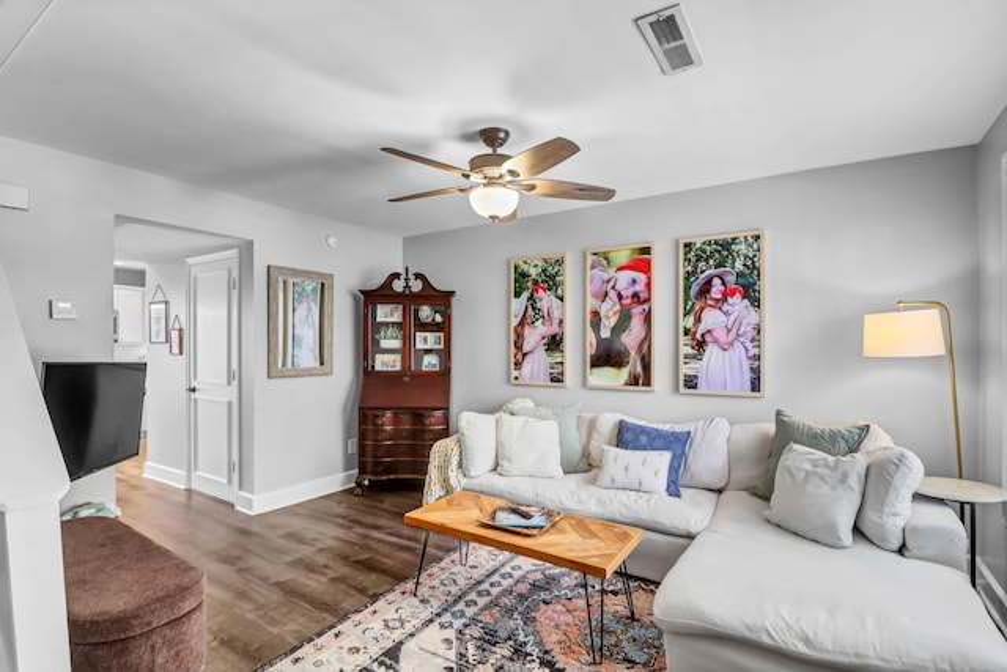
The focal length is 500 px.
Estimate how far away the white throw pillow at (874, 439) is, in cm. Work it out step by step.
Endpoints: (860, 445), (895, 444)
Physical size: about 18.5 cm
Size in pixels = sqrt((895 - 860)^2 + (445 - 444)^2) = 35 px
Depth = focal length * physical size / size in pixels = 500 * 18.5 / 35 = 264.3 cm
